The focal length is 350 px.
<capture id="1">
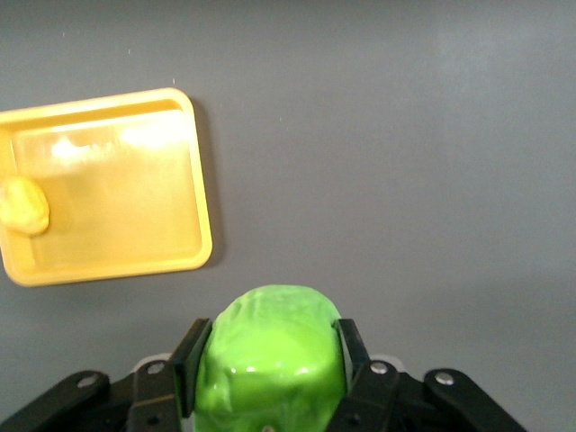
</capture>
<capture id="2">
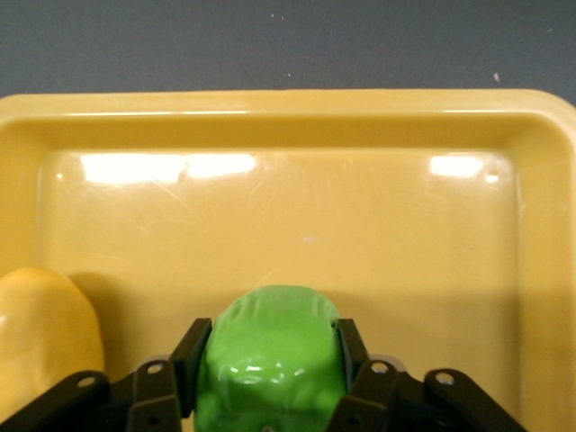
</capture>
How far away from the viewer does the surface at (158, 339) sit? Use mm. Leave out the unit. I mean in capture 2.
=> 206
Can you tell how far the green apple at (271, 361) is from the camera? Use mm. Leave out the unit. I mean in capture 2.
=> 114
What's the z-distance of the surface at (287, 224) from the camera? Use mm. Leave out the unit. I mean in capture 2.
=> 205
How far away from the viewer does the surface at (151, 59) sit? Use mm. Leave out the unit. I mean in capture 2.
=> 215
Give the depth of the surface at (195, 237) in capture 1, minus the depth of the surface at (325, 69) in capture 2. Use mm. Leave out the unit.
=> 335
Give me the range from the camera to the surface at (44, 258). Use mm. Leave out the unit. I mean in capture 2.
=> 211
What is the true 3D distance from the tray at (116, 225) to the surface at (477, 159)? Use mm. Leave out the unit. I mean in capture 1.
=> 564
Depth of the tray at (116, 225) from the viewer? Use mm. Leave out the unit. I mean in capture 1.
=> 550
